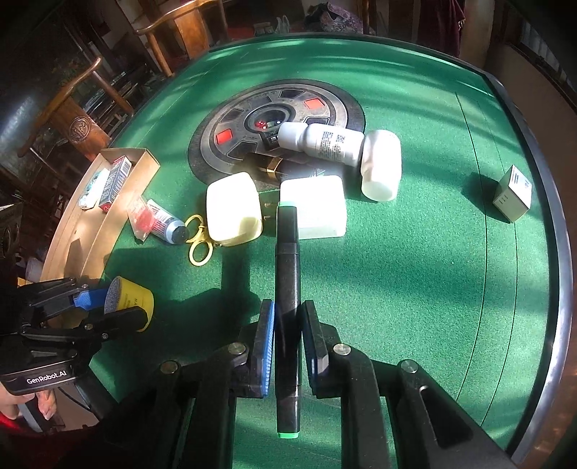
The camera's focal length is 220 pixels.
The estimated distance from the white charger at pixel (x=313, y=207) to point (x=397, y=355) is 5.0 inches.
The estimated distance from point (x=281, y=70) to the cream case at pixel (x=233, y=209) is 12.4 inches.
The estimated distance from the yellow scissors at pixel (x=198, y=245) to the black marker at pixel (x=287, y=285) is 4.6 inches.
